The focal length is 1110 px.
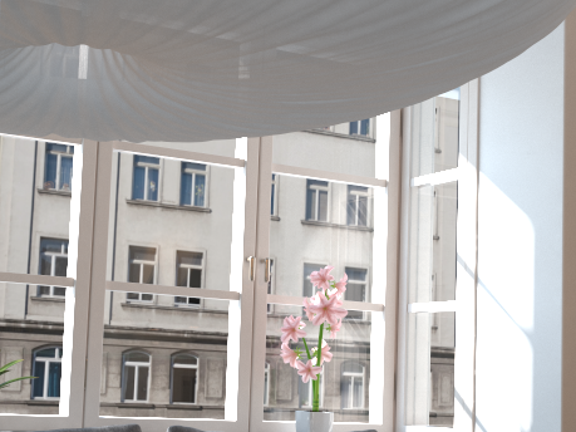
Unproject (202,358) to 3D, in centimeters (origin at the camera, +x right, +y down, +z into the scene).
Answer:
(-411, 686, 5303)

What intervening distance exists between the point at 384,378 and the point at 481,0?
3.40m

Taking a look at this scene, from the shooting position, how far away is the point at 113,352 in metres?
53.0

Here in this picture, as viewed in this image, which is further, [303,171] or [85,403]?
[303,171]

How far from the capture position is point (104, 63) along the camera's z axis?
1.69 m

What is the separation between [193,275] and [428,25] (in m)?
52.7

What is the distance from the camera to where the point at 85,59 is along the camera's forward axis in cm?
169

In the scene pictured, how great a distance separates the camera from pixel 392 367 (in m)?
4.68

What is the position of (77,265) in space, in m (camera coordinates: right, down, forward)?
(-0.77, 0.18, 4.01)

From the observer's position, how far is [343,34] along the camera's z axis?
1.39 metres

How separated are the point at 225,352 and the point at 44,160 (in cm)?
1300

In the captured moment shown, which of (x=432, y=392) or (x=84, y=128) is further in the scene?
(x=432, y=392)

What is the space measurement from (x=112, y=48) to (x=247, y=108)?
0.30 metres

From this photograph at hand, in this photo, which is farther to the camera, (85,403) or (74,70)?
(85,403)

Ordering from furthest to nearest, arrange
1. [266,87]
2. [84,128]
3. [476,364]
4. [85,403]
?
[476,364], [85,403], [84,128], [266,87]

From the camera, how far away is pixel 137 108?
1763mm

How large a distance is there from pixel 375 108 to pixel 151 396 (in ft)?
171

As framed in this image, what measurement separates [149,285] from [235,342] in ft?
48.6

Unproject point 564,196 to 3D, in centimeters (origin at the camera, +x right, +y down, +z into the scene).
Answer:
(97, -7, 399)

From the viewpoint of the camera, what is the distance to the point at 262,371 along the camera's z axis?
4.36 m

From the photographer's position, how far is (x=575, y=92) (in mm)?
4066

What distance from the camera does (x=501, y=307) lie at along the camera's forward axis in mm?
4189

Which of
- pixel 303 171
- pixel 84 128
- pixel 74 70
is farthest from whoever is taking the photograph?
pixel 303 171
